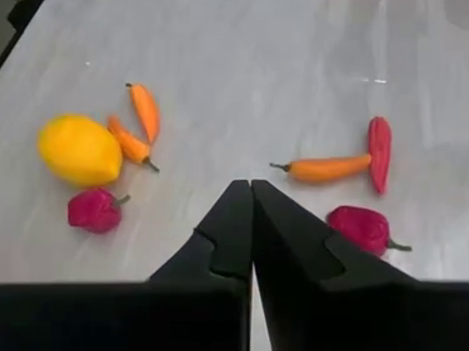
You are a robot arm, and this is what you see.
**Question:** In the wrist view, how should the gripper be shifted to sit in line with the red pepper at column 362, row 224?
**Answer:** Right by 7.8cm; down by 8.1cm.

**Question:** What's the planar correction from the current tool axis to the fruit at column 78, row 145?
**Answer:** Left by 10.0cm; down by 5.1cm.

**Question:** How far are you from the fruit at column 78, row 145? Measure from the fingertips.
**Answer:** 19.2cm.

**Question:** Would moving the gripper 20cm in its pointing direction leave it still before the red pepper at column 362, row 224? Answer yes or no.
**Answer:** No.

